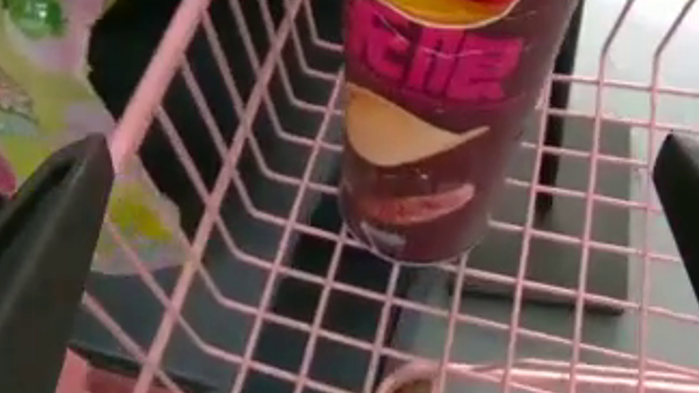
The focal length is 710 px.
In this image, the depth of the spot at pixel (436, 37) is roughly 19.2 centimeters.
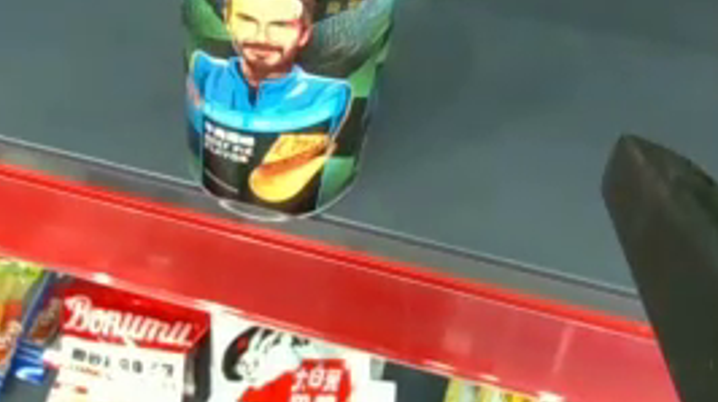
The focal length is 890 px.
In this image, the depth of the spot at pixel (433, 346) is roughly 33.8 centimeters.
